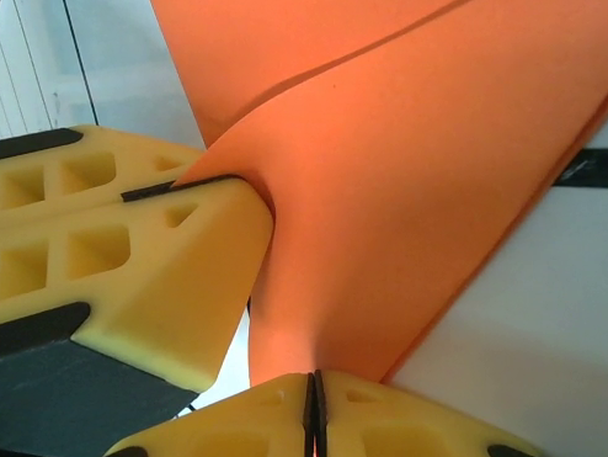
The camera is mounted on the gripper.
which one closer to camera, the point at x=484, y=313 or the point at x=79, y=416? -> The point at x=484, y=313.
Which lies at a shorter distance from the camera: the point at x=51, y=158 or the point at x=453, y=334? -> The point at x=453, y=334.
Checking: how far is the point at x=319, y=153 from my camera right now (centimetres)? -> 7.9 centimetres.
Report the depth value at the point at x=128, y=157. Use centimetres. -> 9.5 centimetres.
